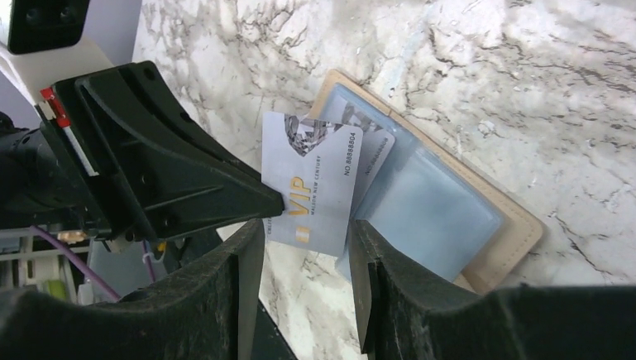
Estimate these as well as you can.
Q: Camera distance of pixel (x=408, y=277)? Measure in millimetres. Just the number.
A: 84
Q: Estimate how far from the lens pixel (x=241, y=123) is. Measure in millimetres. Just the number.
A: 336
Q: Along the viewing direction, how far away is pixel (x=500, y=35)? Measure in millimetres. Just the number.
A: 165
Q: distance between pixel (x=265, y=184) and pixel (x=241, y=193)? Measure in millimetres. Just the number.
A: 15
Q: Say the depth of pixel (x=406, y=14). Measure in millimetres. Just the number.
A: 203
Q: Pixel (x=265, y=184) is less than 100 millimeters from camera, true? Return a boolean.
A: False
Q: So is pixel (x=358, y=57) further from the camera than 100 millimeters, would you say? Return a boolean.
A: True
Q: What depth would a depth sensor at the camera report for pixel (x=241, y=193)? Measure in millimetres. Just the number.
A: 207
